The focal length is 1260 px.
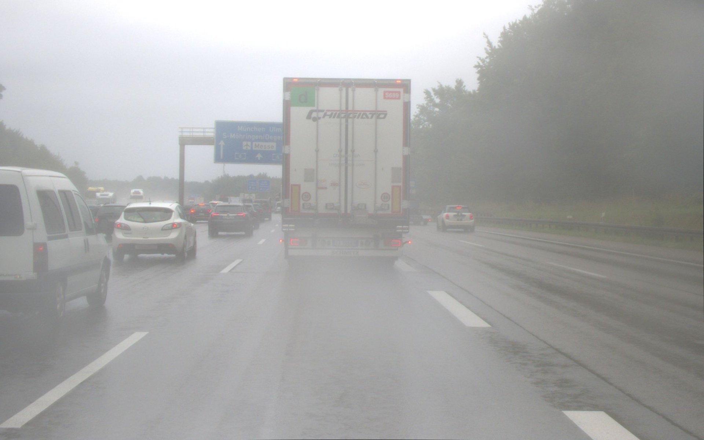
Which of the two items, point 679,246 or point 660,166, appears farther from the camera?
point 660,166

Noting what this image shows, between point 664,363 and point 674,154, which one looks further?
point 674,154

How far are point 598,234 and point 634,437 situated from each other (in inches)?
2247

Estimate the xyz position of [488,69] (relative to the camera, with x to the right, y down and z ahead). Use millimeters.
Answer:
(2791, -2902, 25155)

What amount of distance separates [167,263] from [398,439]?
310 inches

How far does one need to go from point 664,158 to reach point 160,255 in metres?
55.0

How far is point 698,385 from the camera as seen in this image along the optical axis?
35.3 feet

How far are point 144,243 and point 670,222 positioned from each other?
101 feet

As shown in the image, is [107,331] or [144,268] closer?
[107,331]

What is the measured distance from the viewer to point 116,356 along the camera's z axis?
12.1m

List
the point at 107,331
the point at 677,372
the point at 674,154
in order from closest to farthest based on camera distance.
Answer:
1. the point at 677,372
2. the point at 107,331
3. the point at 674,154

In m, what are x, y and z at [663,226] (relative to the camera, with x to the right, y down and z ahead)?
(13.67, 0.46, 54.82)

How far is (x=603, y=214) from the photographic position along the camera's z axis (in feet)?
237

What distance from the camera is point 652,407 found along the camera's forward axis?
9.39m

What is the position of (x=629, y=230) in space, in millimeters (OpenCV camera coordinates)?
(13598, 711, 60996)

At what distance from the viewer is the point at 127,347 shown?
1278cm

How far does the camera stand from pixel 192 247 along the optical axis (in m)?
30.1

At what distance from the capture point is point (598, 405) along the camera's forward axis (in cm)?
945

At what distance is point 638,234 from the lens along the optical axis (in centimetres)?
5928

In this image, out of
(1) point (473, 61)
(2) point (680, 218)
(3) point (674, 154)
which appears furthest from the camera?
(3) point (674, 154)

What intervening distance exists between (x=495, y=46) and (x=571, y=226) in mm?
50903

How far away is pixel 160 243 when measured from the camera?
2978 cm

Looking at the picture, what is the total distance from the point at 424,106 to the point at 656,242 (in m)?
30.6
